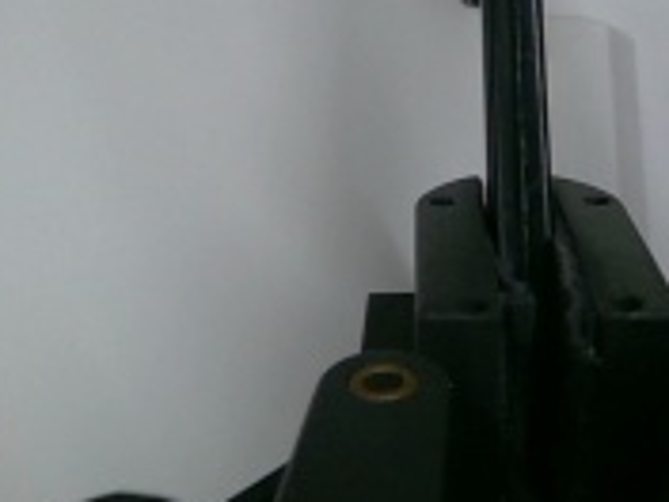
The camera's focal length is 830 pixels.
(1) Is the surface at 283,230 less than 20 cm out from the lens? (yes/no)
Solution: Yes.
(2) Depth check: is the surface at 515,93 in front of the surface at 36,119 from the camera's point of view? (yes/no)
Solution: Yes.
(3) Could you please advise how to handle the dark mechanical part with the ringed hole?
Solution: Gently, keeping fingers clear of joints.
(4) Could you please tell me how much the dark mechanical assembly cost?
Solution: Sorry, the photo can't show its price.
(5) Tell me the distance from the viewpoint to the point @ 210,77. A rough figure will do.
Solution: About 16 cm.
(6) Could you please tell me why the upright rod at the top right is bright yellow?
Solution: It's actually black, not yellow.
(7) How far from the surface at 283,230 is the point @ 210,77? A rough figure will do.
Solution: About 3 cm.
